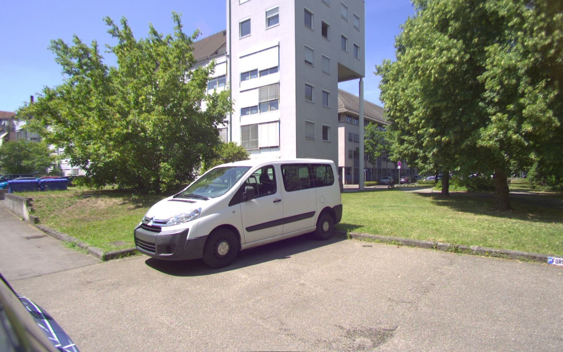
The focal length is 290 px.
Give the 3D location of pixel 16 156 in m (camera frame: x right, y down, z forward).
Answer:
(-42.07, -2.91, 47.20)

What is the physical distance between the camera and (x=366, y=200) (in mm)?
17283

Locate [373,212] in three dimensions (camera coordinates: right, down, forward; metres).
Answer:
(3.80, 1.43, 11.55)

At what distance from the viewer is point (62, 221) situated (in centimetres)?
951

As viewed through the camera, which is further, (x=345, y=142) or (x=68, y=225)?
(x=345, y=142)

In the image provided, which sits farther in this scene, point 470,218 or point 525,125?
point 470,218

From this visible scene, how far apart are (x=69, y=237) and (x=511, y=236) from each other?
10296mm

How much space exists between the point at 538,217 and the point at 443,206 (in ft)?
13.2

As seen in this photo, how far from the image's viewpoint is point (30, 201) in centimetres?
1105

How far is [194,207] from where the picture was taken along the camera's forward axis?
463 cm

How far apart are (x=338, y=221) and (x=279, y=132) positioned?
17.6 m

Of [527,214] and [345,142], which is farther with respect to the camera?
[345,142]

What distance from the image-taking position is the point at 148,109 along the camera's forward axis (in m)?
12.8

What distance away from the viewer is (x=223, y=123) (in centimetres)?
1350

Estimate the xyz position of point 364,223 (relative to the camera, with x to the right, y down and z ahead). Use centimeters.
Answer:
(255, 136, 850)

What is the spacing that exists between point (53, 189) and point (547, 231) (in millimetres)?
20800

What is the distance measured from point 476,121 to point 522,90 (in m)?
1.57

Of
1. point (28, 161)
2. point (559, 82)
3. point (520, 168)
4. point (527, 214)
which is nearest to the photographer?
point (559, 82)

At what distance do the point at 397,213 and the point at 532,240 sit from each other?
4924 millimetres

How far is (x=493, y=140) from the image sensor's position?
8834 mm

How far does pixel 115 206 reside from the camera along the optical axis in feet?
35.2

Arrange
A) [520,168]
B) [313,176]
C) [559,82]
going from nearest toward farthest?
[313,176], [559,82], [520,168]

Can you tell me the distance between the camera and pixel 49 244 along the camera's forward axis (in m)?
7.14
